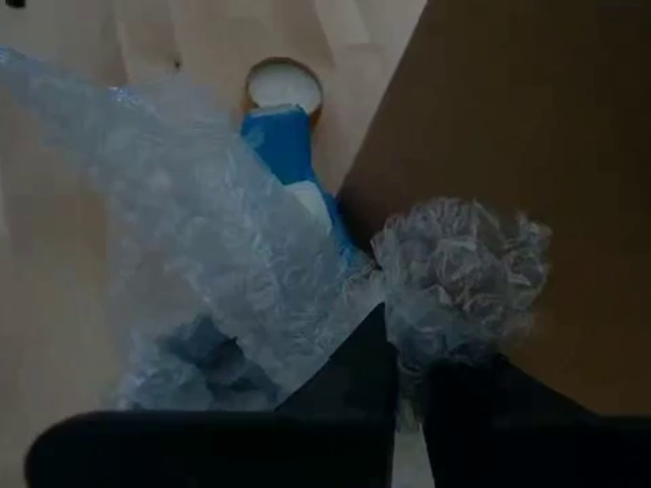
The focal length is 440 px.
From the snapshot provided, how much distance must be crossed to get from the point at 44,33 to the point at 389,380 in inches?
16.06

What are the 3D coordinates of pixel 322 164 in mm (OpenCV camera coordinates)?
(-2, -63, 354)

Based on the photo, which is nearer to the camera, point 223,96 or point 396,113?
point 396,113

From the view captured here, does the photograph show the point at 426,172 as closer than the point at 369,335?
No

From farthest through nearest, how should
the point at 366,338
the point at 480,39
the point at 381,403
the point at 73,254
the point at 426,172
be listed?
the point at 73,254 > the point at 426,172 > the point at 480,39 > the point at 366,338 > the point at 381,403

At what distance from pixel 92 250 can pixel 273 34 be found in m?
0.24

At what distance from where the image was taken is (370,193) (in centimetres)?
26.0

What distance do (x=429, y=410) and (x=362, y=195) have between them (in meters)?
0.20

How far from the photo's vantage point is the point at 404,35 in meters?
0.43

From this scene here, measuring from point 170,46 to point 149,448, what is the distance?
40.1 centimetres

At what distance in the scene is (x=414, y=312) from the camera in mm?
77

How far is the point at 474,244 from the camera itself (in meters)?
0.08

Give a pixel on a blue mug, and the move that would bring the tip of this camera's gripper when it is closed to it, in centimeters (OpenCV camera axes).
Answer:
(280, 143), offset (-4.8, -8.5, 18.2)

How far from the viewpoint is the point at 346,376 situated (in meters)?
0.07

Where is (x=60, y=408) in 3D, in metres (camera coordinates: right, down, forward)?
(-0.149, 0.093, 0.257)

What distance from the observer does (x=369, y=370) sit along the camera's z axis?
2.68 inches

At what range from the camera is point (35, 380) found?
261mm

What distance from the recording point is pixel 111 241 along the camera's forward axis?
0.30 m
